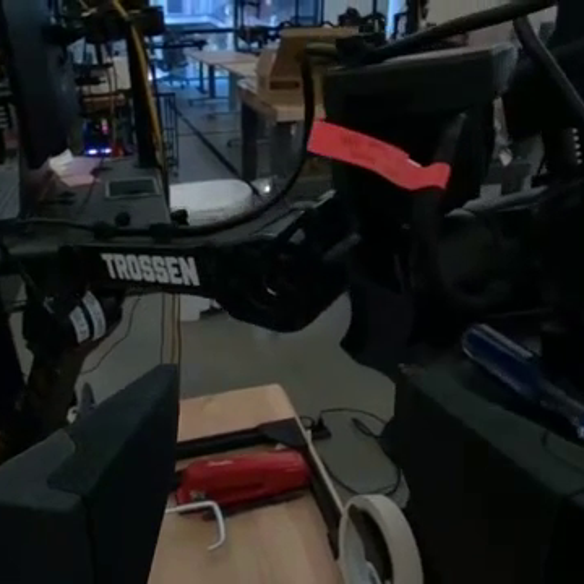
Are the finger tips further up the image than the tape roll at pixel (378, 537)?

Yes.

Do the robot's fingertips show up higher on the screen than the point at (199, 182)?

No.

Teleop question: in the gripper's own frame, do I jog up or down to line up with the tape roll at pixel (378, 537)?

It's down in the gripper's frame.

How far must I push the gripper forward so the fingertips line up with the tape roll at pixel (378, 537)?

Still 22.0 centimetres.

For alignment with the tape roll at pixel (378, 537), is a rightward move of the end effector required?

yes

